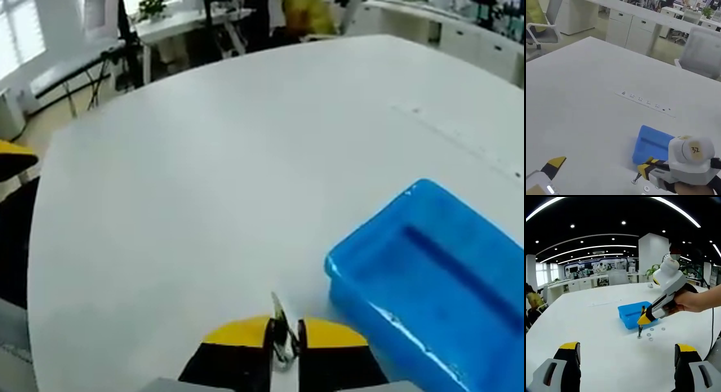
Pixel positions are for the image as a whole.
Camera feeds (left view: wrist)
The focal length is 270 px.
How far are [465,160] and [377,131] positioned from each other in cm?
13.2

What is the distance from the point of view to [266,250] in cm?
23.0

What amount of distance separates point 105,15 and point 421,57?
0.910m

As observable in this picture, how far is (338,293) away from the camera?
0.171 m

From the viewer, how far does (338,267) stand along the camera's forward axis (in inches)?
5.95

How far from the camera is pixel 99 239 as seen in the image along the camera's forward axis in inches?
9.96

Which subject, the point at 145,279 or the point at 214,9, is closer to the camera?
the point at 145,279

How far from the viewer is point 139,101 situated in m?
0.517

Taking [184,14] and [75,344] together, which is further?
[184,14]

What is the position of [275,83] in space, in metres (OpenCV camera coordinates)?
(0.024, -0.219, 0.497)

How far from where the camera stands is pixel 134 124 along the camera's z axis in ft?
1.427

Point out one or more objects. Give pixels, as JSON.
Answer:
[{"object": "tweezers", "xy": [277, 309]}]

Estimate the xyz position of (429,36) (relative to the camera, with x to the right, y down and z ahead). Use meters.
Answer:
(2.262, -2.189, 2.750)

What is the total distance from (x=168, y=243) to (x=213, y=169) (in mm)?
109

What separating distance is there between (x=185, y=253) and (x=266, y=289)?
0.266 feet

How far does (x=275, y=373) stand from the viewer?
6.12 inches

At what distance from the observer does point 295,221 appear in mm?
250

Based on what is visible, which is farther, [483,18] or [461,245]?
[483,18]
